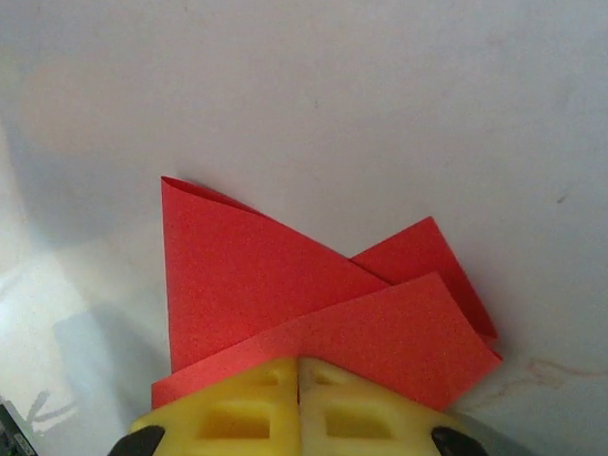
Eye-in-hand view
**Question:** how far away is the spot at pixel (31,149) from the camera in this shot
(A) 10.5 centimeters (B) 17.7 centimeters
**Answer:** (B) 17.7 centimeters

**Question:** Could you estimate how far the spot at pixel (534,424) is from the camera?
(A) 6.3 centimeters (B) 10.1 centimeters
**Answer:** (A) 6.3 centimeters

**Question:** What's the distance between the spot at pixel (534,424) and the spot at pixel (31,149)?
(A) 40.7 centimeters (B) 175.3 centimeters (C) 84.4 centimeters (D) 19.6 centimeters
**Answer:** (D) 19.6 centimeters

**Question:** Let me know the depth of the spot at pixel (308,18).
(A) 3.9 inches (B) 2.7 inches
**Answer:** (B) 2.7 inches

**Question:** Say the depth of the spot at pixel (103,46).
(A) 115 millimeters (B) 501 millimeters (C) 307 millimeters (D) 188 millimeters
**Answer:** (A) 115 millimeters

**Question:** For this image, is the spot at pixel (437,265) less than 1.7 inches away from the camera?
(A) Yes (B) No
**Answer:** (B) No

